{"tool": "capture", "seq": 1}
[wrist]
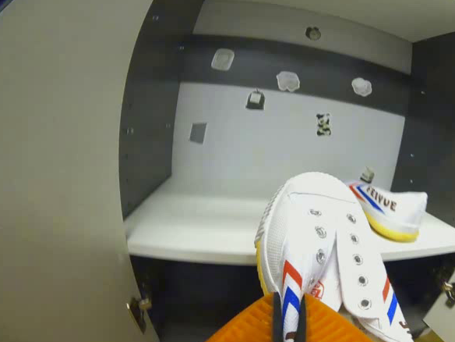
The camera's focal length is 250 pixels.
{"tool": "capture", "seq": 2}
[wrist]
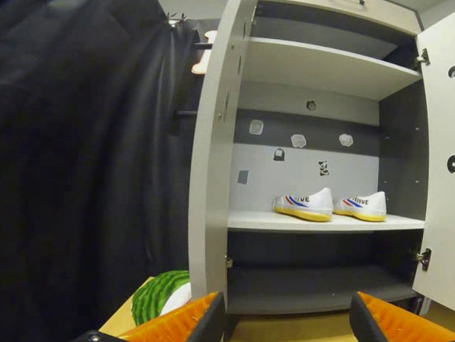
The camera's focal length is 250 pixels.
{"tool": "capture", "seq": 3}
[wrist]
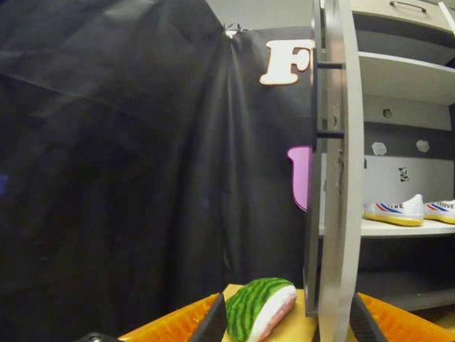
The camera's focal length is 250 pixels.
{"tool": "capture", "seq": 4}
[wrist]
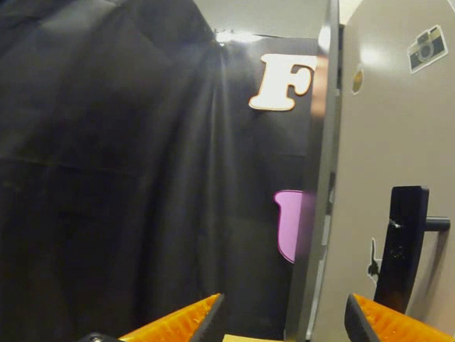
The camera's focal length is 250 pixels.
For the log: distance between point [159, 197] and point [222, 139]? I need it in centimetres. Around 35 centimeters
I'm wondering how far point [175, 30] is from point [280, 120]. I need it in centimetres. Around 51 centimeters
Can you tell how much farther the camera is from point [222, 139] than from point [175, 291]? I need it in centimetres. Around 17 centimeters
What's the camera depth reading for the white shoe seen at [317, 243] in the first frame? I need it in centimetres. Around 15 centimeters
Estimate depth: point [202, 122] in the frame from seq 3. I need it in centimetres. Around 98 centimeters
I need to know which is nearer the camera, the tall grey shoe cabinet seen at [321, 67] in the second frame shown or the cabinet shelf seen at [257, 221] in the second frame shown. The cabinet shelf
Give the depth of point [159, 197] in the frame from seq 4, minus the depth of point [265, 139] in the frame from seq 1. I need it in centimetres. 20 centimeters
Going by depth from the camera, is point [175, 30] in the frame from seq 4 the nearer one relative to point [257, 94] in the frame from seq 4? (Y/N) Y
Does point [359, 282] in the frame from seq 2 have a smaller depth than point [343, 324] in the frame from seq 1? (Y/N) N
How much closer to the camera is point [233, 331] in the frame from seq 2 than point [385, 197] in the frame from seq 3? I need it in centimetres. 18 centimeters
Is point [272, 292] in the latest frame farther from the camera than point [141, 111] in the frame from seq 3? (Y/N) Y
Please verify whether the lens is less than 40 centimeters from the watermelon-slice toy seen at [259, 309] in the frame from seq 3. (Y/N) N
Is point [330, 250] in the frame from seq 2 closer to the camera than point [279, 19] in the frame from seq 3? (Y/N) Y
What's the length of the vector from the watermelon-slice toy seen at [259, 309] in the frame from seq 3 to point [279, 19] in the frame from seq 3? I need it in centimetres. Around 141 centimeters
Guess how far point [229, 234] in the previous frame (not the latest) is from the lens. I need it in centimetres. Around 103 centimeters
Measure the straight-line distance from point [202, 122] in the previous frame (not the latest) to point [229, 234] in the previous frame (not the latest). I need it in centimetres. Around 53 centimeters
